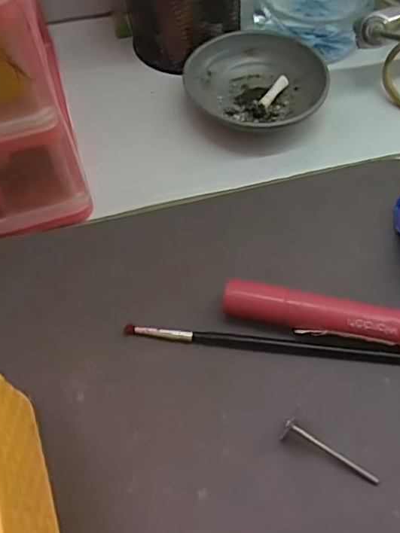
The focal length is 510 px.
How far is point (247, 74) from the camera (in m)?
0.315
